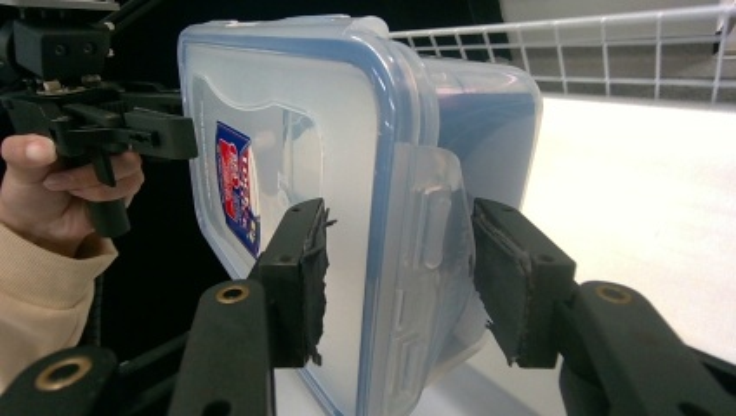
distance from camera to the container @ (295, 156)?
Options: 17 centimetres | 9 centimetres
17 centimetres
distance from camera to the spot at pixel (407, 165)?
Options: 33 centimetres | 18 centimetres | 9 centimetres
9 centimetres
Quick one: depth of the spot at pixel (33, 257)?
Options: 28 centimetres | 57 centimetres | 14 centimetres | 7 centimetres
28 centimetres
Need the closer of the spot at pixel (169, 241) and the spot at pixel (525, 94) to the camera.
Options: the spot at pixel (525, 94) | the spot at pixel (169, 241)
the spot at pixel (525, 94)
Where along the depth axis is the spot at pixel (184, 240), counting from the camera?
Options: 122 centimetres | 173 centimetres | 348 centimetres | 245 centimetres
122 centimetres
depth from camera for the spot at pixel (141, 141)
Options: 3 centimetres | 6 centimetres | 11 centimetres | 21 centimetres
21 centimetres
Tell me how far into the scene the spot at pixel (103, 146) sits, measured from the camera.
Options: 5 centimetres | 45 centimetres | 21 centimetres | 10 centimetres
21 centimetres
